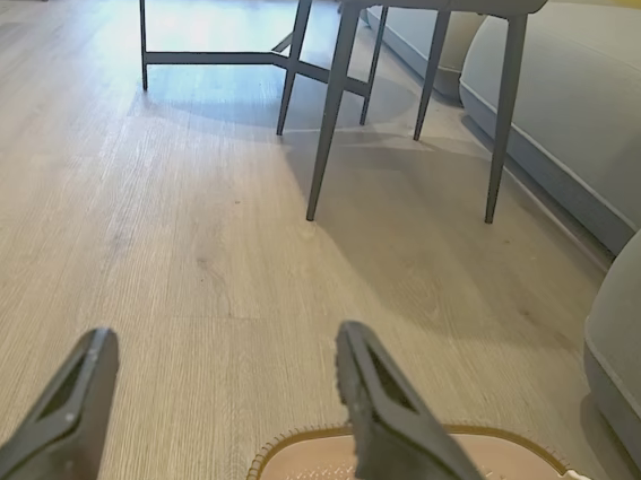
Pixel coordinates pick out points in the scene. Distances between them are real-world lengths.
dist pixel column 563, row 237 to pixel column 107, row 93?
1362 millimetres
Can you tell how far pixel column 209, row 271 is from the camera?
973 millimetres
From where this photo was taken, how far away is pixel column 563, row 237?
1223 millimetres
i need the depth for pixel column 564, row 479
510 millimetres
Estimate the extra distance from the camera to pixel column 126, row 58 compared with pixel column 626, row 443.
1381 millimetres
